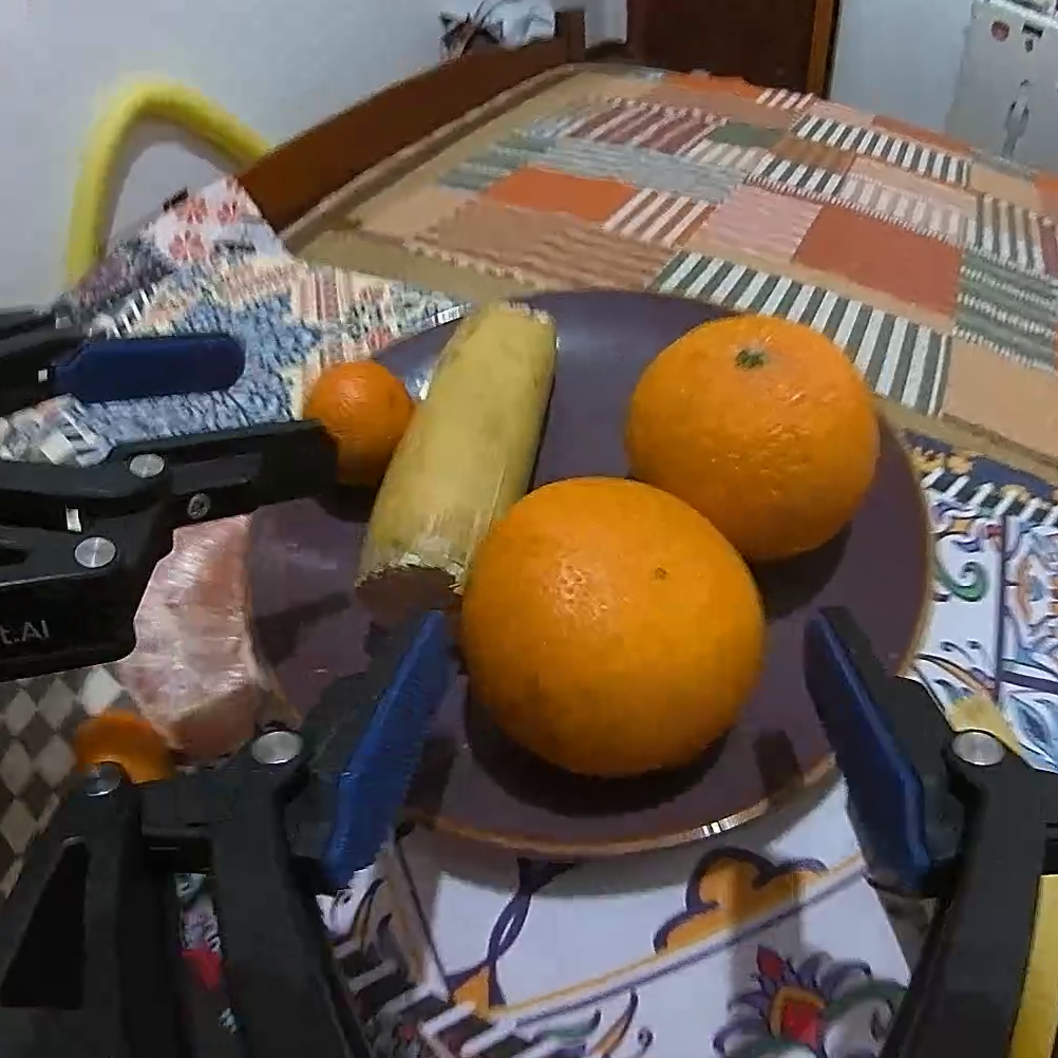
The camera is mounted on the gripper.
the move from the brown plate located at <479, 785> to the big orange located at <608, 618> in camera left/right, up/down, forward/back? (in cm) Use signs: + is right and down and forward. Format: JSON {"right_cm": 2.9, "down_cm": -4.4, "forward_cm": -1.8}
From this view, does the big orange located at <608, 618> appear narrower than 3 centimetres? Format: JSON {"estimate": false}
